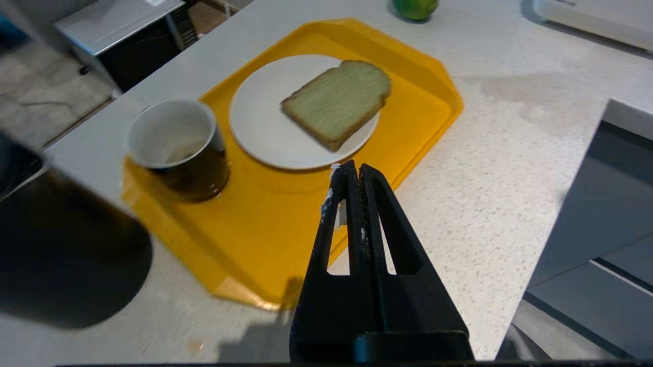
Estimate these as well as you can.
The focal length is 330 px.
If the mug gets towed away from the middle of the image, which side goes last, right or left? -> right
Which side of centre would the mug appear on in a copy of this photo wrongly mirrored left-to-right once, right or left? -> right
